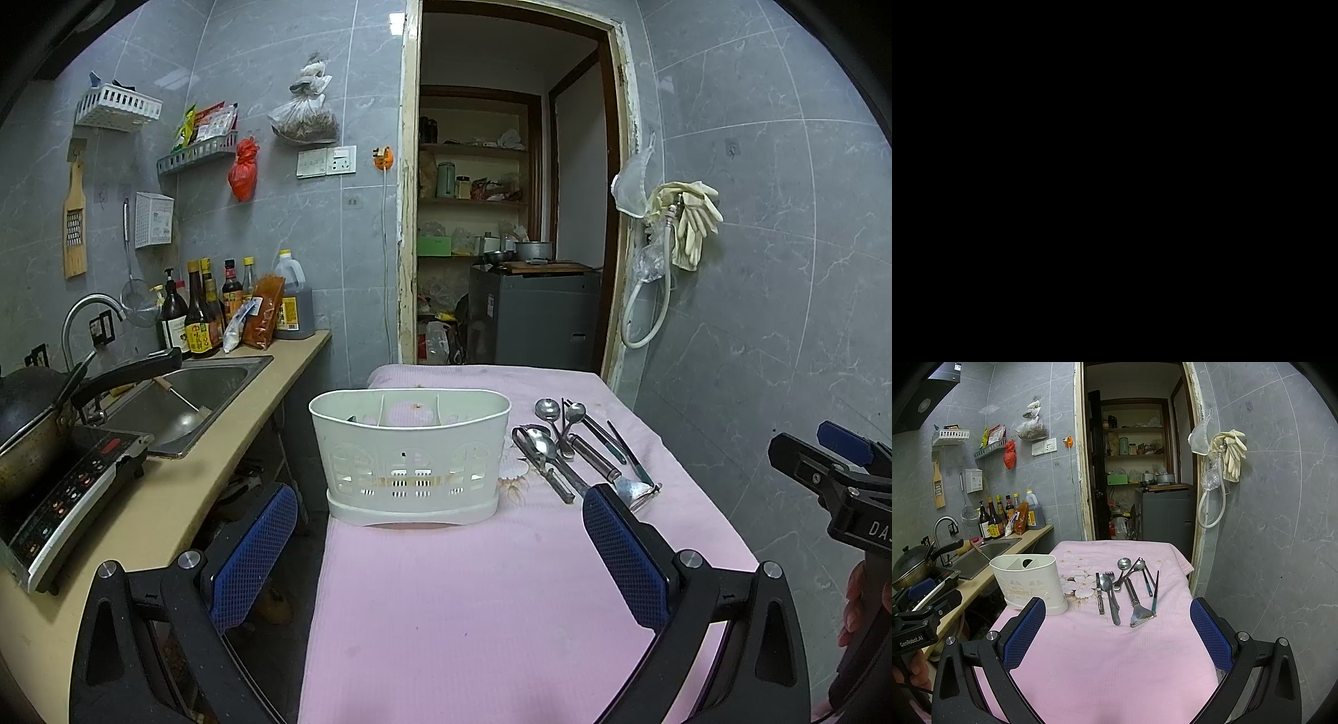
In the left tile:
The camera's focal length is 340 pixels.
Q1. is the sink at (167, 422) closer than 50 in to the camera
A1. yes

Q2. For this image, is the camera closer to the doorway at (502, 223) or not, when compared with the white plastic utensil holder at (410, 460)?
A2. no

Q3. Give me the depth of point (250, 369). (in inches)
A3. approx. 27.3 in

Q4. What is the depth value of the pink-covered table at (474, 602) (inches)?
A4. approx. 10.0 in

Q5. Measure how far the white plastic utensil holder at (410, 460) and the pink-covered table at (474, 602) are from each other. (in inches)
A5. approx. 5.5 in

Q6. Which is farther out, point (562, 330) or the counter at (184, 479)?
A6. point (562, 330)

